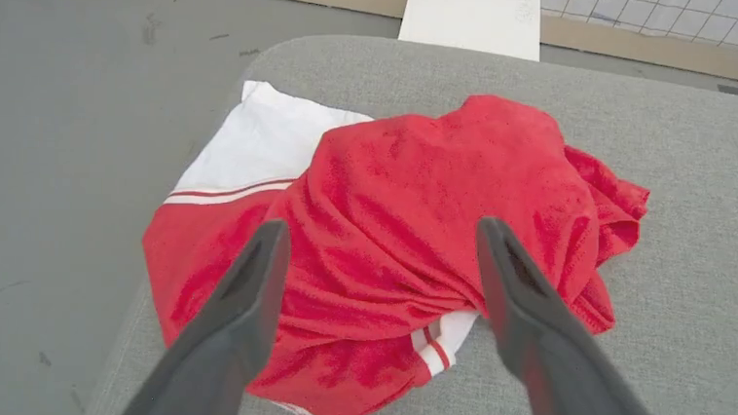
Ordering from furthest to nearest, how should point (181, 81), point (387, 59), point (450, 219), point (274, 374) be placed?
point (181, 81), point (387, 59), point (450, 219), point (274, 374)

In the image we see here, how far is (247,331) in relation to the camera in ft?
0.266

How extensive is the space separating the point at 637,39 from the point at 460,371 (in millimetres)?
854

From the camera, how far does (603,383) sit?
6.7cm

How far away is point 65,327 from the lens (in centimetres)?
64.0

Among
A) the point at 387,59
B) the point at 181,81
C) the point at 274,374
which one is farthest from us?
the point at 181,81

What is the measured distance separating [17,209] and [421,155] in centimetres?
73.3

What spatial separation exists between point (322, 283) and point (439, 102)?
19.0cm

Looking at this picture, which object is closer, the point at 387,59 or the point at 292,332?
the point at 292,332

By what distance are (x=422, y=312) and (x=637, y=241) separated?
0.163 m

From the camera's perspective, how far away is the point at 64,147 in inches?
30.69

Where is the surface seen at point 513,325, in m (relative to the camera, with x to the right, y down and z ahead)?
(0.025, 0.021, 0.083)

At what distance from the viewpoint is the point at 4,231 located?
2.309ft

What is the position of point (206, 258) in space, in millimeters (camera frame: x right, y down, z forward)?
(-95, 29, 275)

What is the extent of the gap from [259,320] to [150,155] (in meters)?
0.782

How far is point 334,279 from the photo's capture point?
24.7cm

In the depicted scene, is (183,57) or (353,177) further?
(183,57)

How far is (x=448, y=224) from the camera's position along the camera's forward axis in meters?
0.261

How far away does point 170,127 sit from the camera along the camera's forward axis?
31.70 inches

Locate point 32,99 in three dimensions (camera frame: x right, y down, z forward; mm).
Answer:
(-605, -194, 824)

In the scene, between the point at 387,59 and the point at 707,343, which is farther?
the point at 387,59

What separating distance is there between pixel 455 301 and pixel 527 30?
2.024ft

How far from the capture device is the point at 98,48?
888mm
